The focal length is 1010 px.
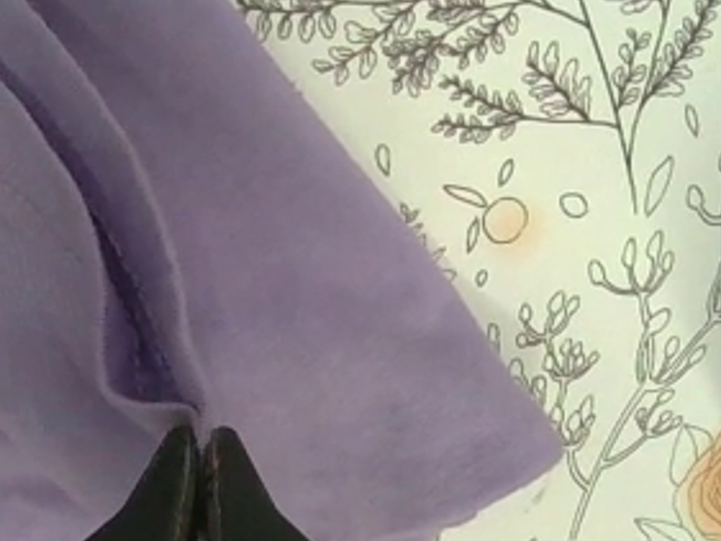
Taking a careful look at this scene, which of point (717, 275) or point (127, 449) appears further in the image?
point (717, 275)

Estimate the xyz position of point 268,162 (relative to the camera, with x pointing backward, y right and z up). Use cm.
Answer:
(-17.2, -1.6, 1.8)

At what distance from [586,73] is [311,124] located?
5.1 cm

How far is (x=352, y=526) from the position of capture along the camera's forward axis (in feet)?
0.641

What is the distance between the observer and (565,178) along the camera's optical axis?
195 millimetres

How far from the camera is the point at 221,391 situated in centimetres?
18.0

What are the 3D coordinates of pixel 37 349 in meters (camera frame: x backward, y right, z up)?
(-0.162, -0.054, -0.013)

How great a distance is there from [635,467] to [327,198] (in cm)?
10.0

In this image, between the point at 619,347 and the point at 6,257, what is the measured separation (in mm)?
125

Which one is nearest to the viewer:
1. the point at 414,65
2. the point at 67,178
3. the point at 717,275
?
the point at 67,178

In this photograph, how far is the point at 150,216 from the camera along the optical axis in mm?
164

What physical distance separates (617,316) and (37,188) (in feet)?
0.388

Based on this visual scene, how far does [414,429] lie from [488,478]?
1.9cm

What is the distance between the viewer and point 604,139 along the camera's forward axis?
0.195 metres

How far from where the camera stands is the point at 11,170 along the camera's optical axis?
0.153 meters

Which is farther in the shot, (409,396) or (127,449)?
(409,396)

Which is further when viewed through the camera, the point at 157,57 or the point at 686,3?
the point at 686,3

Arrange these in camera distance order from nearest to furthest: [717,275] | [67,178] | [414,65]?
[67,178]
[414,65]
[717,275]

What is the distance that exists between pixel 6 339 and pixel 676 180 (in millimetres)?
128

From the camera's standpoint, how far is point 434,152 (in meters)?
0.185

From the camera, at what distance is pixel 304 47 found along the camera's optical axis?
0.559 ft

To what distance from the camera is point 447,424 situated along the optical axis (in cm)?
19.5

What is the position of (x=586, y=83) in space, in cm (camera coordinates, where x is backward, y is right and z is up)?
(-18.9, 3.9, 3.3)
